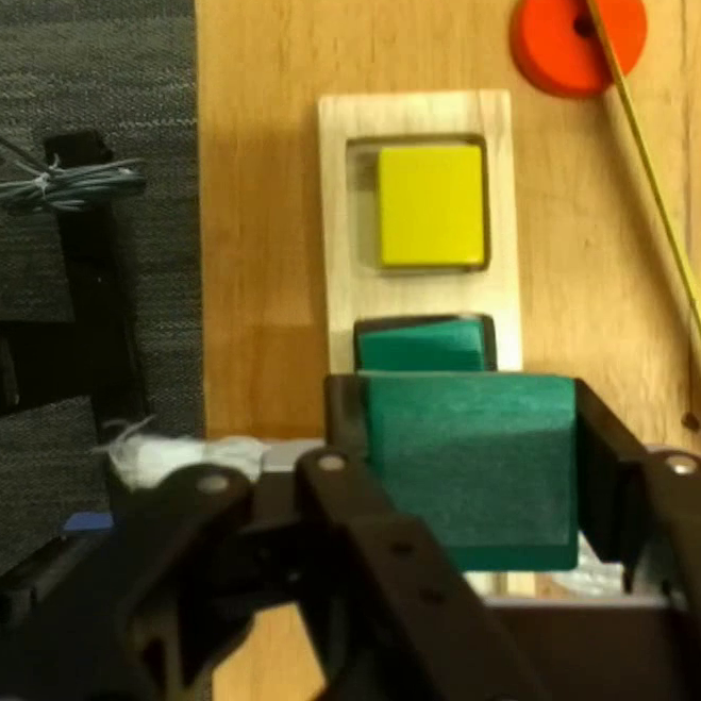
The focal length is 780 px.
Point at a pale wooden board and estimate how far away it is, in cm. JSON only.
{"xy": [463, 117], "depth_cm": 21.5}
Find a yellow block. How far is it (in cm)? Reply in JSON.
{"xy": [429, 172], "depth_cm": 21.0}
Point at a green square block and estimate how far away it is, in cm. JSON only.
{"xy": [471, 431], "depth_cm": 14.7}
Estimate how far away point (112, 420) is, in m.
1.09
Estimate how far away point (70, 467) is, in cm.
113.4
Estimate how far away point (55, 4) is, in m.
1.12
